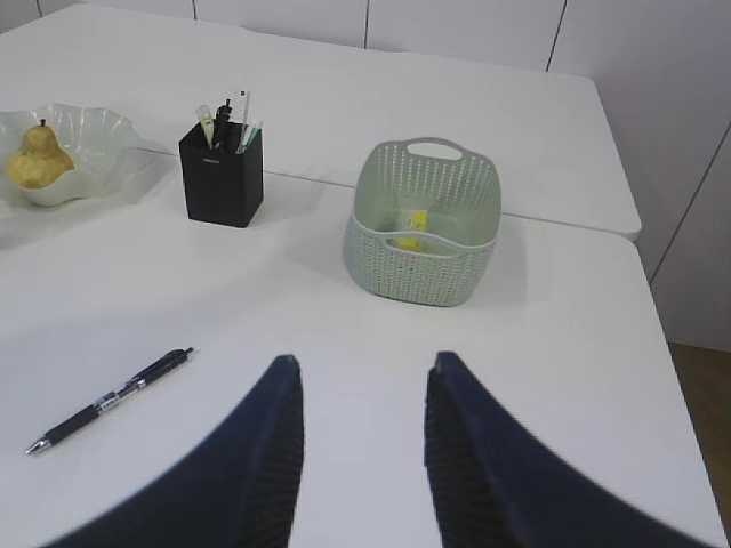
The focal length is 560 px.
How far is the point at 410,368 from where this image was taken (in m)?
0.529

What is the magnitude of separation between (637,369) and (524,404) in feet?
0.436

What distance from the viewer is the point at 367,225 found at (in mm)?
665

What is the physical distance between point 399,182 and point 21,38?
899 mm

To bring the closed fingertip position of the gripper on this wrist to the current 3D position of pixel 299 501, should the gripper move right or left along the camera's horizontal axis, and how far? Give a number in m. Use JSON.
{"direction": "left", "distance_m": 0.049}

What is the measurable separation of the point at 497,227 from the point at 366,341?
0.176 metres

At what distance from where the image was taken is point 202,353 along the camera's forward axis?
1.722 feet

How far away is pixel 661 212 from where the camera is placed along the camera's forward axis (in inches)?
52.35

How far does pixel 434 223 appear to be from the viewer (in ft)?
2.358

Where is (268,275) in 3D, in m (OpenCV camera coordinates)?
(-0.109, 0.026, 0.618)

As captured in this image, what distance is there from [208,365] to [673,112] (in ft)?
3.638

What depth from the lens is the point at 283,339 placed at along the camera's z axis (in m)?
0.545

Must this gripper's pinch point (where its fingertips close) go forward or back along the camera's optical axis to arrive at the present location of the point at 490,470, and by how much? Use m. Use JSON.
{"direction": "back", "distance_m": 0.046}

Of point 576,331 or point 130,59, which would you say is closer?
point 576,331

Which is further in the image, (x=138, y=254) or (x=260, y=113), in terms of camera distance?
(x=260, y=113)

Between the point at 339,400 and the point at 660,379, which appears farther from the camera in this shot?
the point at 660,379

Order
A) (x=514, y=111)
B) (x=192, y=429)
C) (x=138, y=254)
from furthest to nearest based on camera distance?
(x=514, y=111)
(x=138, y=254)
(x=192, y=429)

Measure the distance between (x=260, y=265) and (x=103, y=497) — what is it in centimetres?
28.3

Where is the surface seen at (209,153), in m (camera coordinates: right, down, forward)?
(-0.176, -0.110, 0.627)

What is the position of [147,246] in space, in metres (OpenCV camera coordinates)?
(-0.251, -0.007, 0.644)

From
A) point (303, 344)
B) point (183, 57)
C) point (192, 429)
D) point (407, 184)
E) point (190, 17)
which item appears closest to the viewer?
point (192, 429)

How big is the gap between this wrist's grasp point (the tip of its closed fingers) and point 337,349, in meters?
0.426

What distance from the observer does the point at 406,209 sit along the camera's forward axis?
0.733 meters

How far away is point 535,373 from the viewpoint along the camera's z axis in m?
0.536

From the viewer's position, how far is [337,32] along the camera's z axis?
1.234 m

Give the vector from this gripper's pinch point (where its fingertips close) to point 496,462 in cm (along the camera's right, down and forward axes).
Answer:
(1.9, 0.3, -4.4)

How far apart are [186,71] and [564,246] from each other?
75.6cm
